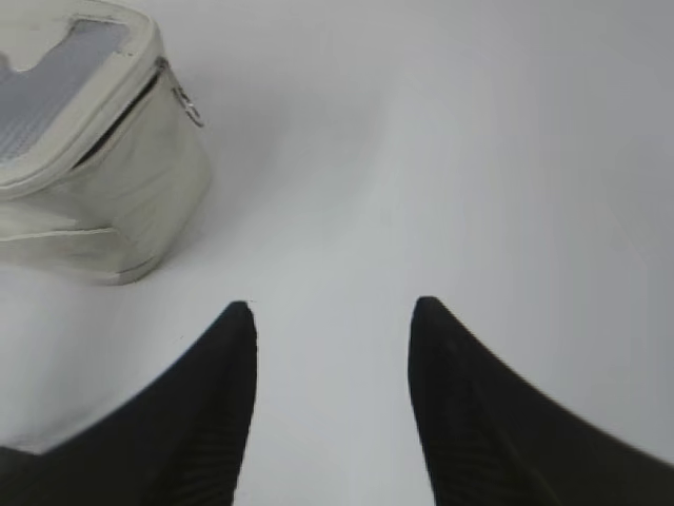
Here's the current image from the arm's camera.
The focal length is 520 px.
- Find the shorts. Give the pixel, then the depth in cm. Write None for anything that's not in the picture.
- None
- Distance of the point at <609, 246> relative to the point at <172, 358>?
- 34.0cm
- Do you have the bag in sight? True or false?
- true
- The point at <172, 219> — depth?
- 38.7cm
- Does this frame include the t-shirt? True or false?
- false
